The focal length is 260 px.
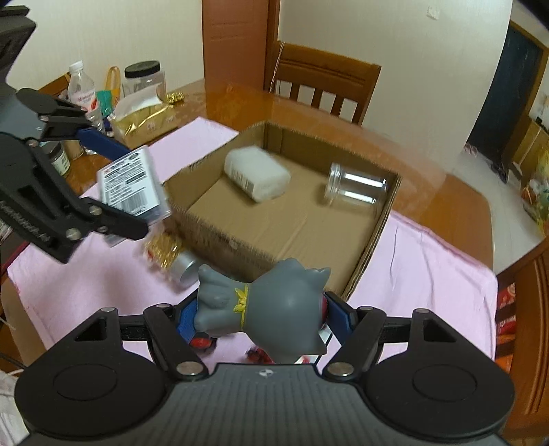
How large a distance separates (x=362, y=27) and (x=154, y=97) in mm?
1773

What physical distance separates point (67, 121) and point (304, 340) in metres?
0.216

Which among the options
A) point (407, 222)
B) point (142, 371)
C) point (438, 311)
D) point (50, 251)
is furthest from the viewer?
point (407, 222)

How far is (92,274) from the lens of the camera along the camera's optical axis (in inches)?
11.44

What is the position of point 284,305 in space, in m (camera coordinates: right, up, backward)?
(0.008, -0.031, -0.110)

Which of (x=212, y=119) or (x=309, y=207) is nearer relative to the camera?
(x=309, y=207)

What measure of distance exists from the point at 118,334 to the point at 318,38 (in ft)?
7.448

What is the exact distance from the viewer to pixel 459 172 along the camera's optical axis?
1880 mm

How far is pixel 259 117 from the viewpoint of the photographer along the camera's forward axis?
563 millimetres

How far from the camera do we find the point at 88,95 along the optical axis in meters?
0.365

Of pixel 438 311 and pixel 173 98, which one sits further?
pixel 173 98

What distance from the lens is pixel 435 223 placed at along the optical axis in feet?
1.267

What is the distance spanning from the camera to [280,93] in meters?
2.254

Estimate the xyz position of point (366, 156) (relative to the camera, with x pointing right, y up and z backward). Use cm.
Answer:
(21.0, 16.6, -49.3)

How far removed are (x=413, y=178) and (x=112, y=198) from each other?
525mm

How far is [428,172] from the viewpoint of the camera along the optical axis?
0.487 metres

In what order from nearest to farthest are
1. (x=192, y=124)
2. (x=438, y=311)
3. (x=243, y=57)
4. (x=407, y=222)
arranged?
(x=438, y=311)
(x=407, y=222)
(x=192, y=124)
(x=243, y=57)

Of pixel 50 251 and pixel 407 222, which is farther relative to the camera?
pixel 407 222

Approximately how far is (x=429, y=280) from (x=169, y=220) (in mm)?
365

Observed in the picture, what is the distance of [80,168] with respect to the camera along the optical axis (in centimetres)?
43.3

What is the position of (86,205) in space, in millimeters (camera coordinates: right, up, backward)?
(-92, 15, -106)

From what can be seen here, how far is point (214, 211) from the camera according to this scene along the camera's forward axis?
0.350 m

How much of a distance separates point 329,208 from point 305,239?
74 millimetres
